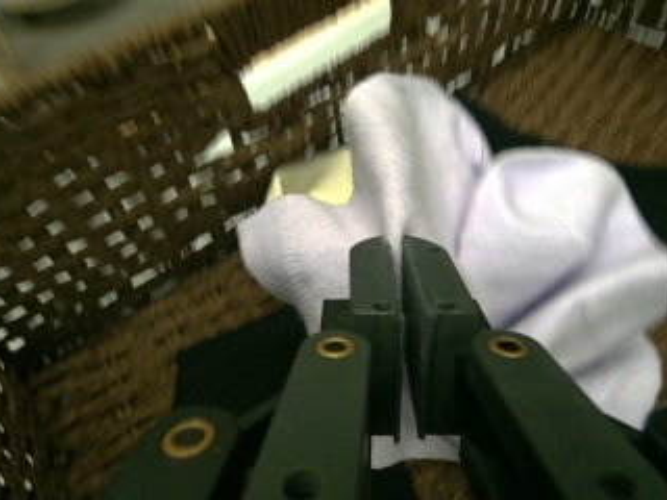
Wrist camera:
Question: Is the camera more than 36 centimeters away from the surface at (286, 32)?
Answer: no

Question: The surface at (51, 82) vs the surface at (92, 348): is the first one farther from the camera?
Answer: no

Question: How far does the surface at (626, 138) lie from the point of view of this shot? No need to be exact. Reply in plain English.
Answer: The depth is 23 centimeters.

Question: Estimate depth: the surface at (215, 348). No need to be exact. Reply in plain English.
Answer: I'd say 20 centimeters.

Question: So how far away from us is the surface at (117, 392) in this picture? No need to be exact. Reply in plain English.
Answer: About 20 centimeters from the camera.

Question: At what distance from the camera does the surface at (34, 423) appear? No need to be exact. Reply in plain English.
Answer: I'd say 19 centimeters.

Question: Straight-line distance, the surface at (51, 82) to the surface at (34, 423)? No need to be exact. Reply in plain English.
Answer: 14 centimeters or so.

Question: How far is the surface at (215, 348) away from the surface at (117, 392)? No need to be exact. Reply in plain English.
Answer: approx 5 centimeters

